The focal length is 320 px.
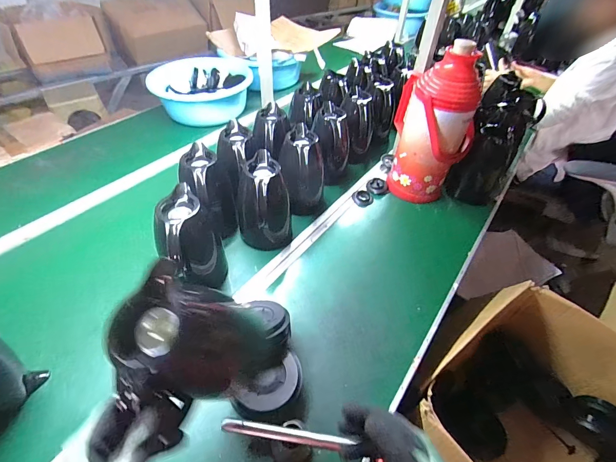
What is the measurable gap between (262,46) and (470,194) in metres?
0.853

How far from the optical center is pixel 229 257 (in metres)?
0.786

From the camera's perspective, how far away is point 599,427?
2.600 feet

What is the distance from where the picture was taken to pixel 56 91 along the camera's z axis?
1.855 m

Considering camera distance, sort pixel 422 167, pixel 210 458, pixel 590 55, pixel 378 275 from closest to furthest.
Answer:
pixel 210 458, pixel 378 275, pixel 422 167, pixel 590 55

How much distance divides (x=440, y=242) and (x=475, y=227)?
0.123 meters

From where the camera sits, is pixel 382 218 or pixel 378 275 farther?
pixel 382 218

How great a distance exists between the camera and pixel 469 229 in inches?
35.22

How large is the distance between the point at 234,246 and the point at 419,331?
45.8 centimetres

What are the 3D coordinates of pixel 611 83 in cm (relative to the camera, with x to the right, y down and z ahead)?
(98.7, -48.0, 104.7)

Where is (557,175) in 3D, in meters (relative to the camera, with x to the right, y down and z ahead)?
(1.085, -0.240, 1.401)

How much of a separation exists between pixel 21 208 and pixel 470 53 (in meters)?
1.136

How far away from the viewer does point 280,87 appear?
4.231ft

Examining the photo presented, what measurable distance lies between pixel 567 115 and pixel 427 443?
134.4 centimetres

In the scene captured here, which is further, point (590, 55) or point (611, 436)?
point (590, 55)

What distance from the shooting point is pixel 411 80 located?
32.49 inches

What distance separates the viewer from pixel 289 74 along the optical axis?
1.321 meters

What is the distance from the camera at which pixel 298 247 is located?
2.551ft

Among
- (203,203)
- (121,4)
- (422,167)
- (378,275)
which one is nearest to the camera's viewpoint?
(203,203)

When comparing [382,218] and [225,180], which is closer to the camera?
[225,180]

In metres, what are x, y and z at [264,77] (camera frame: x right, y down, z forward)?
(-0.161, -0.564, 1.181)

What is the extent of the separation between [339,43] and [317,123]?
129.8 cm

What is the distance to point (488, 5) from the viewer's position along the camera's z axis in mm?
2097
